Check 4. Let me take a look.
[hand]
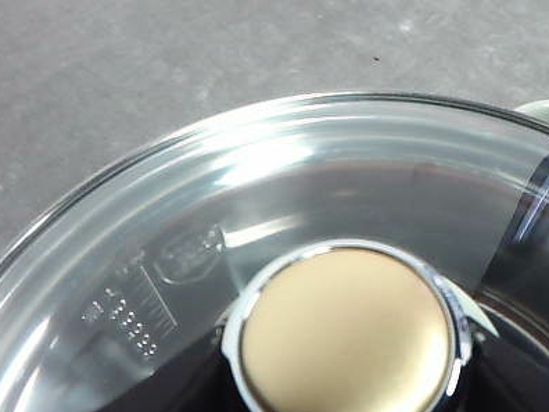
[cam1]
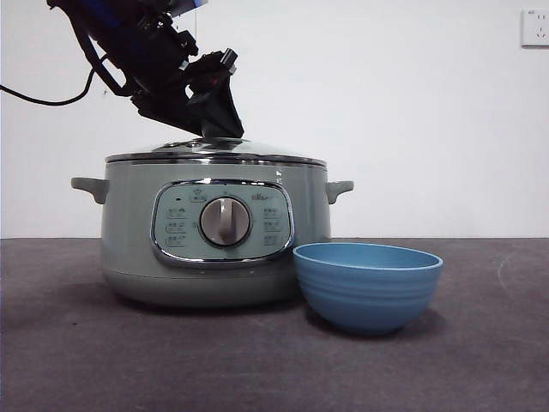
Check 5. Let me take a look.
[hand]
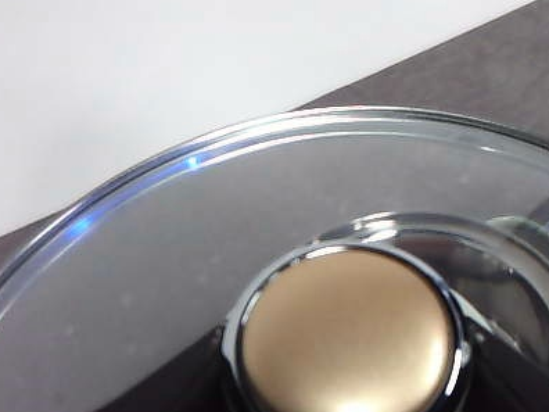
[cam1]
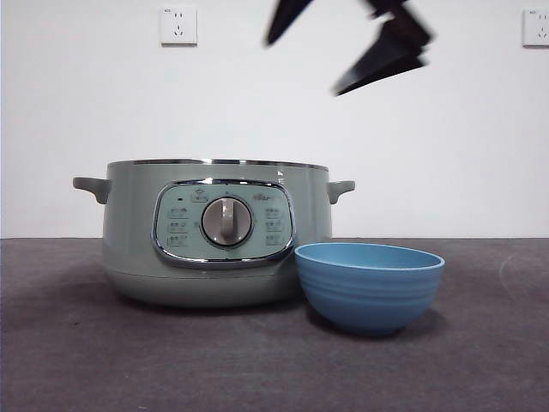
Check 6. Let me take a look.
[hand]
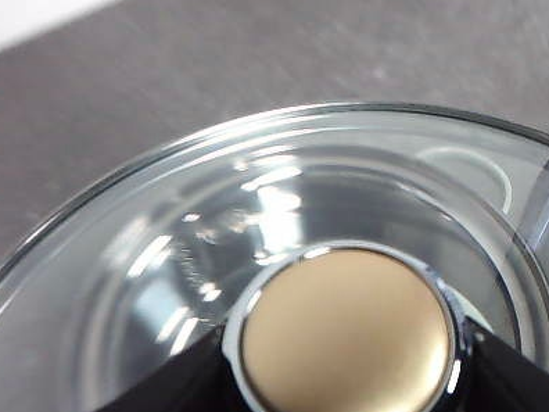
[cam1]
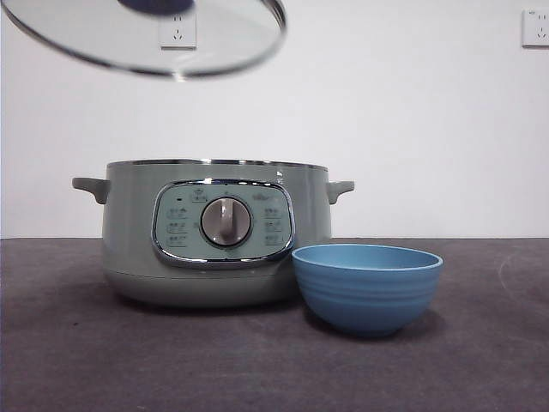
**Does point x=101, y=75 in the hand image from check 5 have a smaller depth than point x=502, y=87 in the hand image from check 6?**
Nope

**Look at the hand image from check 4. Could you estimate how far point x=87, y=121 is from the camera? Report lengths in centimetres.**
44.0 cm

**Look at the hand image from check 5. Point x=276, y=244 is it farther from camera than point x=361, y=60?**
Nope

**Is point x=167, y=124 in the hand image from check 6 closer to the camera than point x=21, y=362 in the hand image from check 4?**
Nope

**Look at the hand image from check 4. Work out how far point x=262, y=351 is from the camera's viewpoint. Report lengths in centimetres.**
10.3 cm

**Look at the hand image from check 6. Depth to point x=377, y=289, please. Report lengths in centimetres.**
10.6 cm

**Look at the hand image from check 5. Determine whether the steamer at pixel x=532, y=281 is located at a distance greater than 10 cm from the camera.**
Yep

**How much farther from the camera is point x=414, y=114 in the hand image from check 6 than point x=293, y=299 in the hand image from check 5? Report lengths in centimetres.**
9.9 cm

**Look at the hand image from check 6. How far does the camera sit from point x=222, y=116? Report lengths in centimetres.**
59.4 cm

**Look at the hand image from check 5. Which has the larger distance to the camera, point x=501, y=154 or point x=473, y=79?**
Point x=473, y=79

